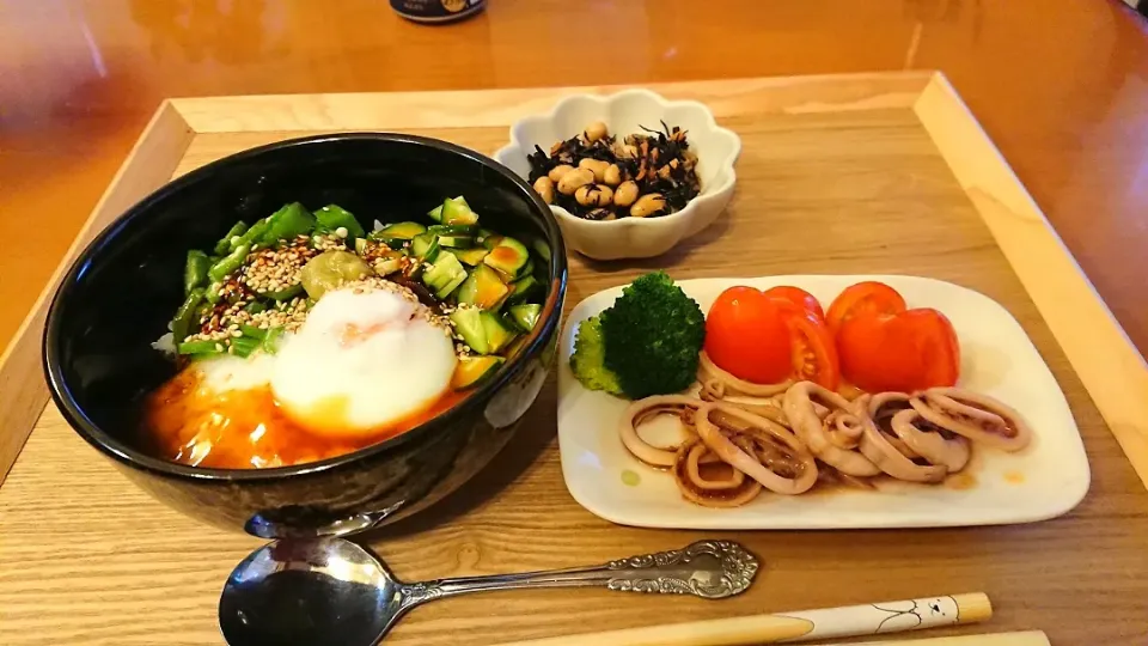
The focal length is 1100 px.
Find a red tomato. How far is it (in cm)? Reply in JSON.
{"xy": [899, 351], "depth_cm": 41.9}
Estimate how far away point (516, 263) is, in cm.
42.3
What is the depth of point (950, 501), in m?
0.38
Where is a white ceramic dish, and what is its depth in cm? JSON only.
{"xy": [842, 509], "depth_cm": 38.4}
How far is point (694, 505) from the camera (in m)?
0.39
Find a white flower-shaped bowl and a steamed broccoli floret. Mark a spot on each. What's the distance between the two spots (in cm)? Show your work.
White flower-shaped bowl: at (626, 123), depth ≈ 55.8 cm
Steamed broccoli floret: at (653, 337), depth ≈ 42.2 cm
Gap across the image ≈ 10.6 cm
Depth gap = 55.8 − 42.2 = 13.6 cm
Straight-line distance = √(gap across the image² + depth gap²) = √(10.6² + 13.6²) = 17.2 cm
